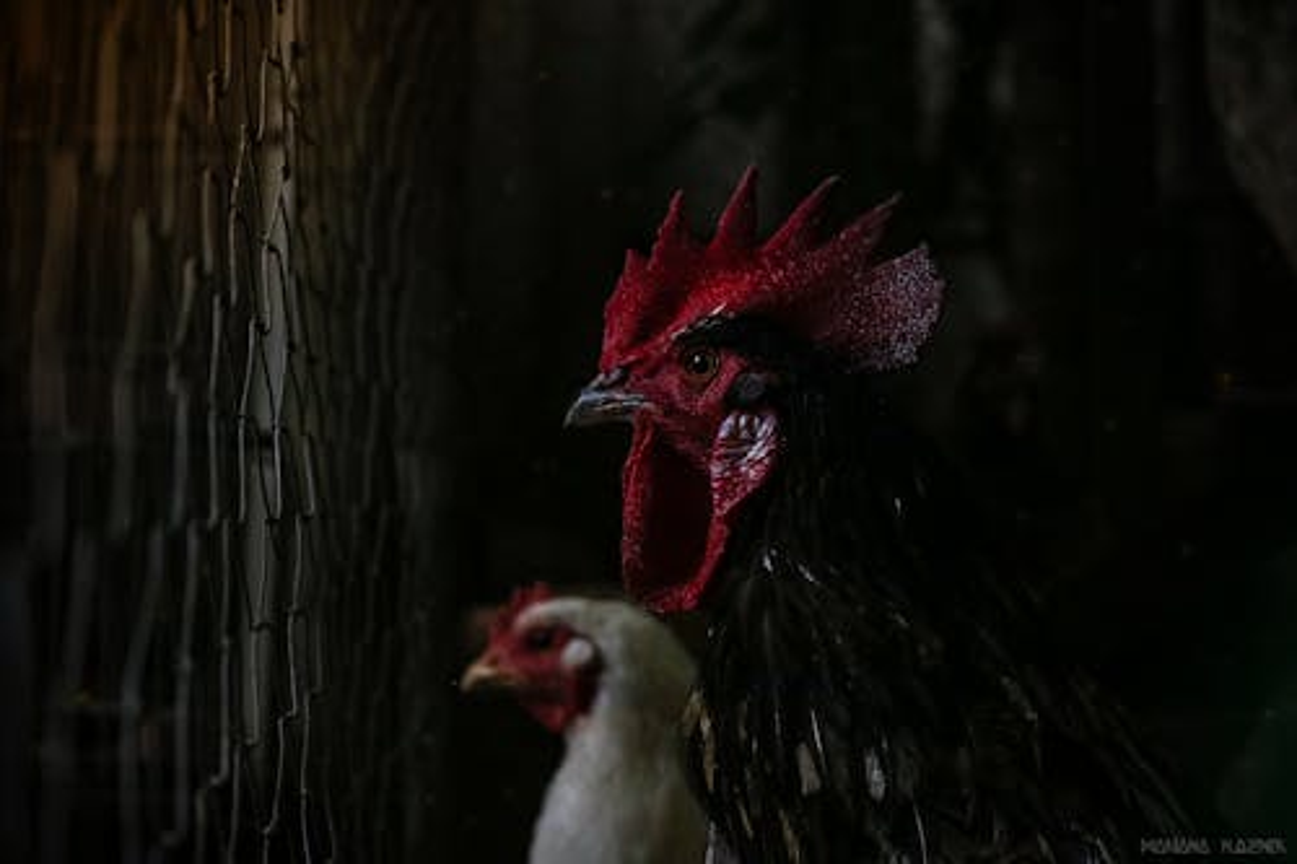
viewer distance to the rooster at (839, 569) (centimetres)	72.9
